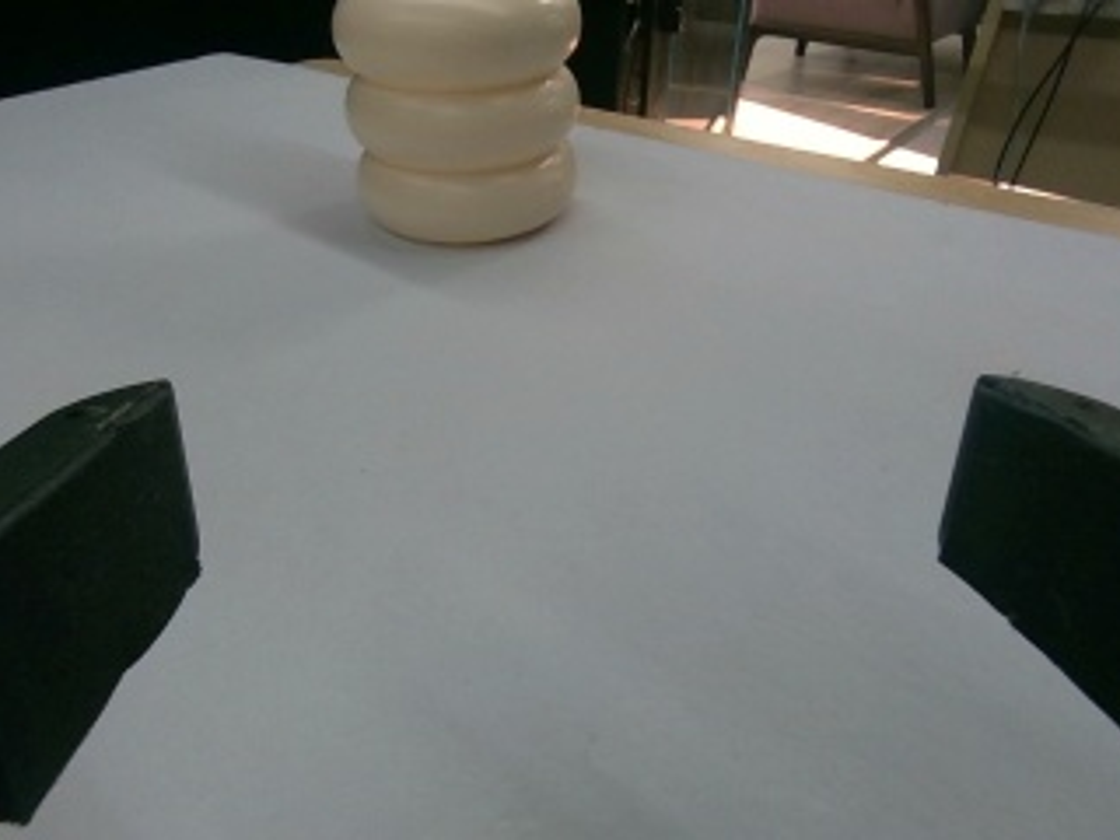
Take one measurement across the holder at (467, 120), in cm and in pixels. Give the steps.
Real size ≈ 9.7 cm
Edges: (348, 122), (575, 122)
Size in pixels = 575 − 348 = 227 px
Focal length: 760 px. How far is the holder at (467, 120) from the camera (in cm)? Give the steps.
Distance from the camera = focal length × real size / size in pixels = 760 × 9.7 / 227 = 32.5 cm
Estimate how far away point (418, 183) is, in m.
0.322
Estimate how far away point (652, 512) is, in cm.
20.1
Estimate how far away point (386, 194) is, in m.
0.333
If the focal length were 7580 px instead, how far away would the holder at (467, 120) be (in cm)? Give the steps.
Distance from the camera = focal length × real size / size in pixels = 7580 × 9.7 / 227 = 323.9 cm
